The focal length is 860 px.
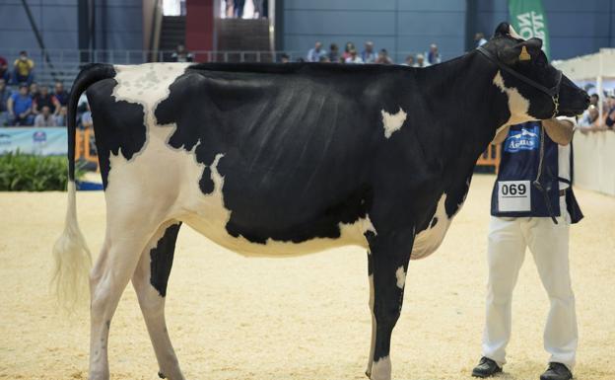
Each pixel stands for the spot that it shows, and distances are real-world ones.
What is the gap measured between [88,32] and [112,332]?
25.3m

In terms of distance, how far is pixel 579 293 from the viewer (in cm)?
848

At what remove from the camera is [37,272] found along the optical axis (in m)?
9.45

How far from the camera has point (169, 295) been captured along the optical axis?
830cm

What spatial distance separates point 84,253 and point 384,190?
190cm

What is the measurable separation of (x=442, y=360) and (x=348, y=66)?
2.38 meters

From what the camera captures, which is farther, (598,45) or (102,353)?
(598,45)

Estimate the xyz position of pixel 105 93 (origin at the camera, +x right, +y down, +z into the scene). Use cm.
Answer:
(-114, -55, 488)

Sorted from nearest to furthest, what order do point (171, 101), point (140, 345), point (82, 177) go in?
point (171, 101) → point (140, 345) → point (82, 177)

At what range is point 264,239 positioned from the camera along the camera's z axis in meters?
4.75

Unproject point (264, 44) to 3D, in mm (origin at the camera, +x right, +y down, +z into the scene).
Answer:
(-1701, -5748, 34250)

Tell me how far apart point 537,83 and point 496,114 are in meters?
0.29

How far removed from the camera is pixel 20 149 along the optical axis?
21922 millimetres

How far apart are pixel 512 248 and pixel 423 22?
27335 mm

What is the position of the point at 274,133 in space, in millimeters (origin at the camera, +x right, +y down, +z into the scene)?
(-182, -309, 4750)

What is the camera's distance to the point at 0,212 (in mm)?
14477

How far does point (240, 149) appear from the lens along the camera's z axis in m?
4.73

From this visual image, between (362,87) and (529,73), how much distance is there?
974mm

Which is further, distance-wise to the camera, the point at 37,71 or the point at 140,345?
the point at 37,71

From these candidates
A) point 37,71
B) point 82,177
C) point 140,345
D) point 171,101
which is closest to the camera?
point 171,101

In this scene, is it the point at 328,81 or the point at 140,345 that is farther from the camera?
the point at 140,345

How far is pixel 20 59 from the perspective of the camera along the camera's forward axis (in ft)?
89.4

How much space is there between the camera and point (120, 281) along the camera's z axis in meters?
4.85
